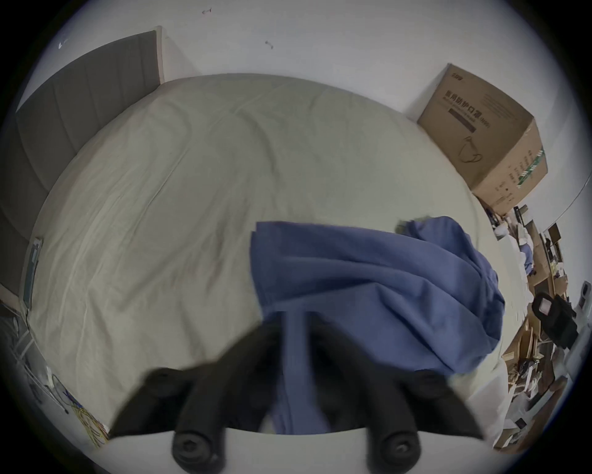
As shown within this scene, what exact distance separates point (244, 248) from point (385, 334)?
17.1cm

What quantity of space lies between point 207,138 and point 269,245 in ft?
0.806

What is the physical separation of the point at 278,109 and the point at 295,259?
0.400 metres

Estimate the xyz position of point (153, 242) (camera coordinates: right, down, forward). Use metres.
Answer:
(-0.165, 0.006, 0.159)

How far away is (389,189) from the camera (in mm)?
282

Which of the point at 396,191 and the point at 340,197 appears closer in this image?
the point at 340,197

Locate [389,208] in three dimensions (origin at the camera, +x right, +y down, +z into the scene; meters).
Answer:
(0.151, -0.047, 0.256)

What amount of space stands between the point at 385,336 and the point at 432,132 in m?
1.088

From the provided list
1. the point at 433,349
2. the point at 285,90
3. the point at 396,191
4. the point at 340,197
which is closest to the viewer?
the point at 433,349

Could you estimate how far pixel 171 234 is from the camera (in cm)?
16.9

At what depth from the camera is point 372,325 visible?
14.6 centimetres

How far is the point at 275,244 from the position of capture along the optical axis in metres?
0.170

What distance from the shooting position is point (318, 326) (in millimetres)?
82

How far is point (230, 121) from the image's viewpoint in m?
0.301

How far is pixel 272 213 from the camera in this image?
20.7 cm

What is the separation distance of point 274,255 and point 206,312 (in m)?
0.085

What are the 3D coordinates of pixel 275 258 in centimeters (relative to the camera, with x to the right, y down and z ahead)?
(-1.9, 1.9, 16.1)

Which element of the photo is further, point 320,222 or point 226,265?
point 320,222

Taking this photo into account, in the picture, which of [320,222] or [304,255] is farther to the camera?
[320,222]

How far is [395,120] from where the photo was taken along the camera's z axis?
571 mm

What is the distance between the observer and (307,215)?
21.6 centimetres

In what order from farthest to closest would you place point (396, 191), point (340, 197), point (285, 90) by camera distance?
point (285, 90)
point (396, 191)
point (340, 197)

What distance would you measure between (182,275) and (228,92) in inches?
22.03
